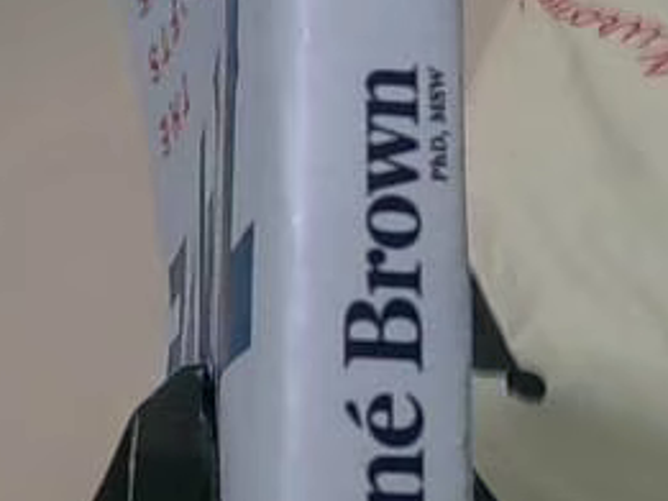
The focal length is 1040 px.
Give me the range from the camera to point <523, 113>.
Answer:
647 millimeters
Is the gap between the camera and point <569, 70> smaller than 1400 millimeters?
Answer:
yes
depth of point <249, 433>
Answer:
65 millimeters
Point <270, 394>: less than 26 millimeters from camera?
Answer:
no
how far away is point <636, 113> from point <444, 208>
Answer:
588 millimeters
